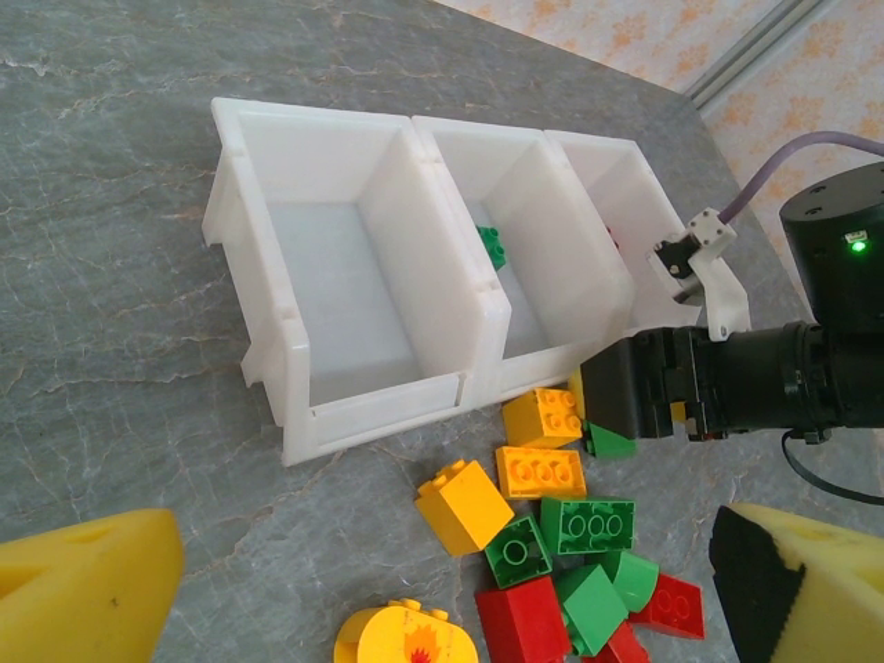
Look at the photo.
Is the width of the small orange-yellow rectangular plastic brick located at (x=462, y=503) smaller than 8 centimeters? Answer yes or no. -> yes
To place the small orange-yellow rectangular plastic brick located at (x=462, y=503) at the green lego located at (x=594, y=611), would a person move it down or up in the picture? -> down
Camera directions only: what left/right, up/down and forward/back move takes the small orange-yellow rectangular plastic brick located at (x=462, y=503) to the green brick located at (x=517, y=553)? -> 3.3 centimeters right, 3.6 centimeters down and 2.2 centimeters forward
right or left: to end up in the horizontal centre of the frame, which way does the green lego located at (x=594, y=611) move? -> left
